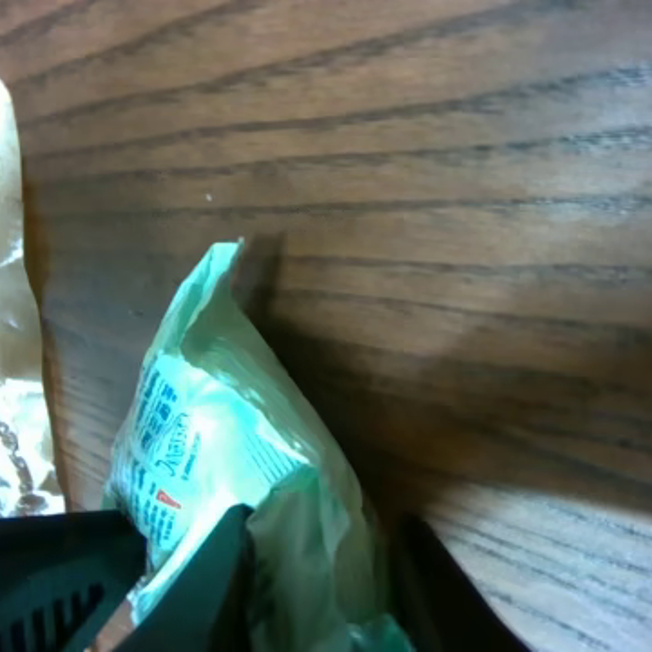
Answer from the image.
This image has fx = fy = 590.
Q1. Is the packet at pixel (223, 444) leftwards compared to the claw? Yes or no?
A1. yes

